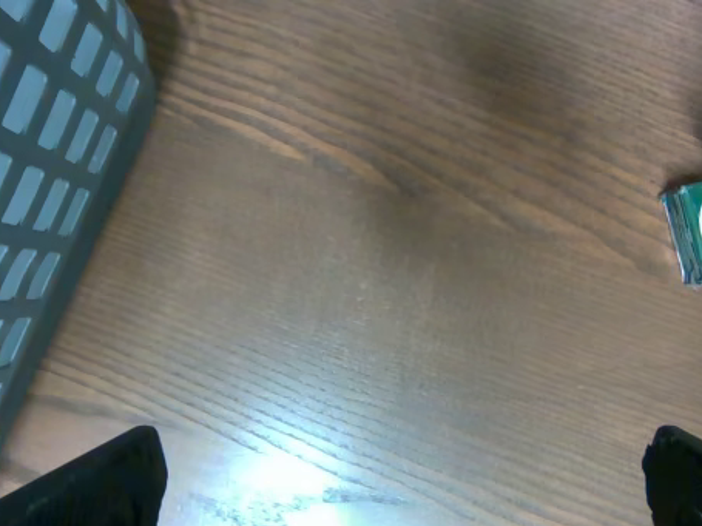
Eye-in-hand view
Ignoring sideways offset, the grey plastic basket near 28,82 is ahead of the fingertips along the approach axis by 13.7 centimetres.
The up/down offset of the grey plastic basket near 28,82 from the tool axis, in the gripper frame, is 5.6 centimetres up.
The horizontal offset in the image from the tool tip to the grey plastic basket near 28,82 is 14.5 centimetres to the left.
